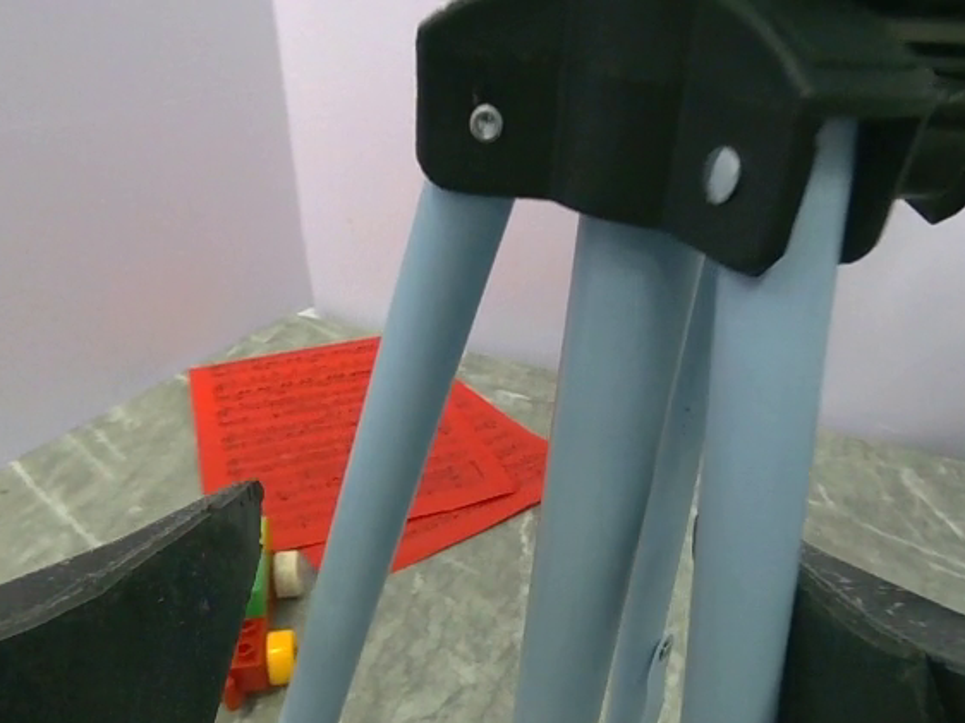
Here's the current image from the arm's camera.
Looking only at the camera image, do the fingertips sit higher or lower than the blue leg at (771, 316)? In the camera image, the fingertips appear lower than the blue leg at (771, 316).
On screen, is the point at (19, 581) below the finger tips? Yes.
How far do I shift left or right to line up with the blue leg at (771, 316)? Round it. 4 centimeters to the right, roughly.
